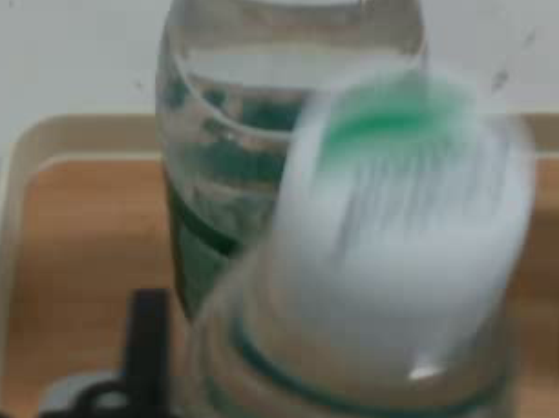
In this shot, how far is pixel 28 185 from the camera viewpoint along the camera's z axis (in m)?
0.36

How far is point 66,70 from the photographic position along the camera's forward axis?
0.38 m

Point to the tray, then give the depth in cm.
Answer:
[79, 241], 35.0 cm

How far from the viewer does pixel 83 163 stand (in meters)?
0.37

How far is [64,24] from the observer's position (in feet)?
1.29

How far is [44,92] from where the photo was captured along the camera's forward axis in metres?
0.38

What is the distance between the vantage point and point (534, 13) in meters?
0.41

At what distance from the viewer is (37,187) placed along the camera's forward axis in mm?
359

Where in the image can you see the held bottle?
[395,258]

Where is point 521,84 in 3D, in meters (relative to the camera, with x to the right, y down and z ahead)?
(0.082, -0.043, 0.387)

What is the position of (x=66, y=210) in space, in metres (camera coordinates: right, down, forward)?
(-0.069, 0.001, 0.356)

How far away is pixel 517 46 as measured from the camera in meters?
0.40

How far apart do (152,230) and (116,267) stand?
18mm

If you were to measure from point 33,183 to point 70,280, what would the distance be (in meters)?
0.04
